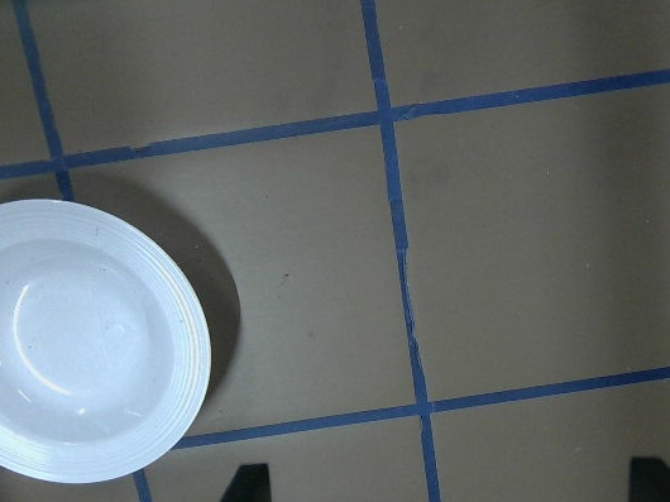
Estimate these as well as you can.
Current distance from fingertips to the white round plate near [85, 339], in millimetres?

Around 398mm to the white round plate near [85, 339].

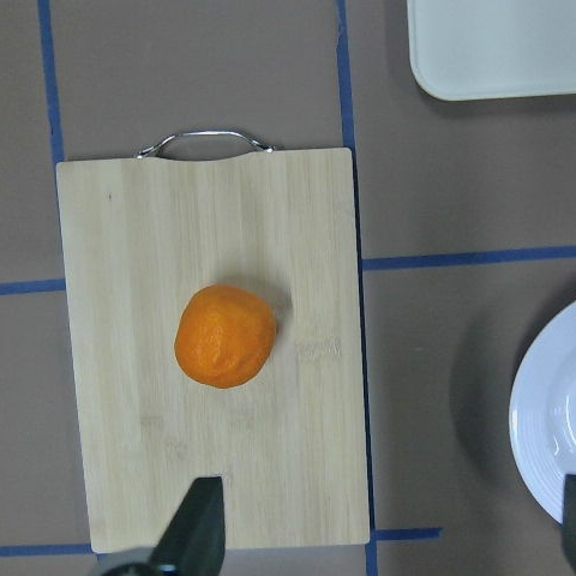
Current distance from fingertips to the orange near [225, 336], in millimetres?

Around 249mm to the orange near [225, 336].

